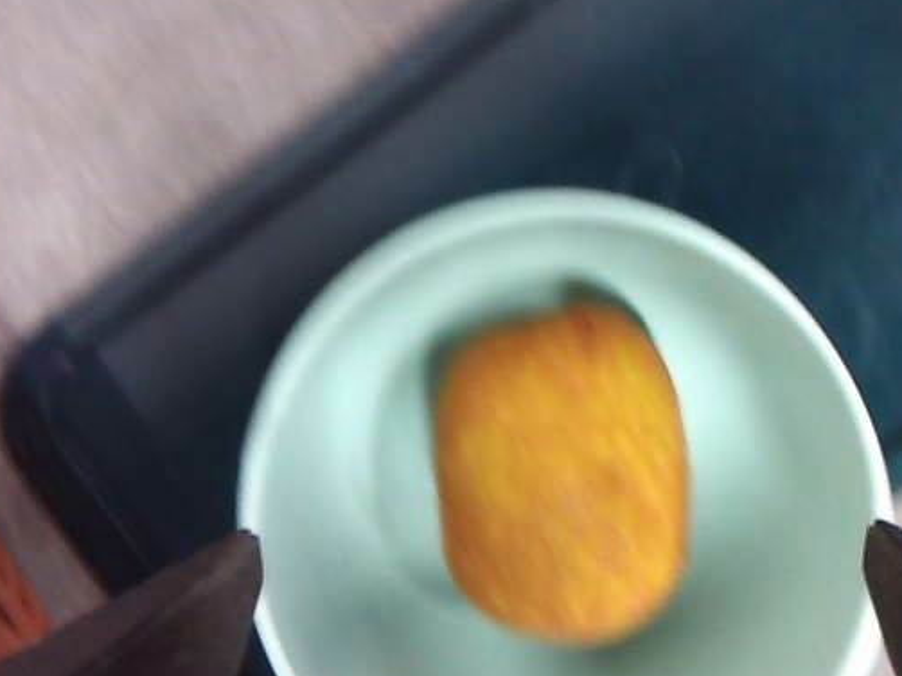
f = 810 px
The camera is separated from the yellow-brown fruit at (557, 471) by 17.0 centimetres.
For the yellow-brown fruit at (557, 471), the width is 5.5 centimetres.
